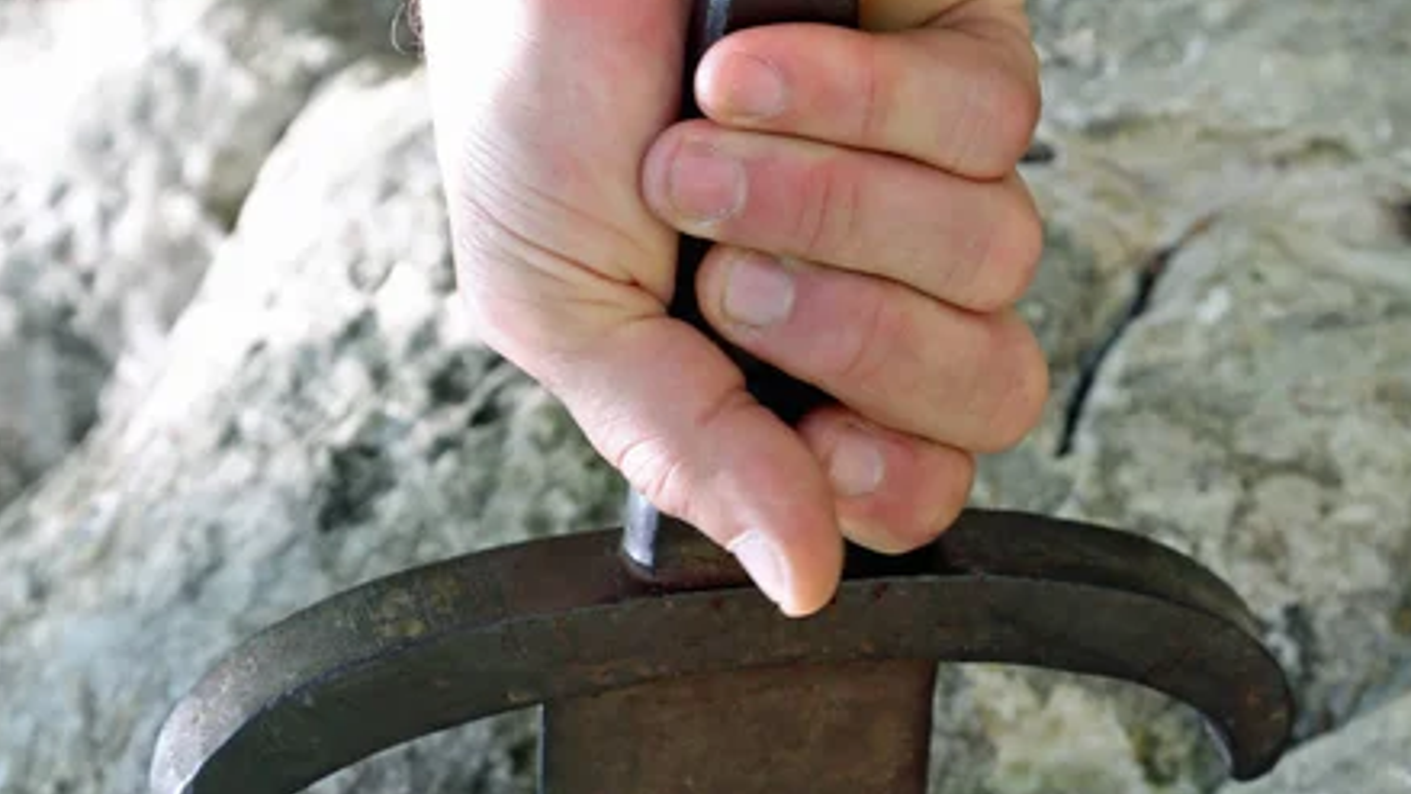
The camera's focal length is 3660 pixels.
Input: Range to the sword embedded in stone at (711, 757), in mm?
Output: Approximately 656mm.
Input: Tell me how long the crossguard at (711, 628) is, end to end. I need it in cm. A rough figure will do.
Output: Approximately 18cm.
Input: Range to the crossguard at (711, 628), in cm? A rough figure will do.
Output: Approximately 63cm.
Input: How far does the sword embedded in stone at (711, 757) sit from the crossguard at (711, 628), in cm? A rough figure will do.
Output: Approximately 3cm.
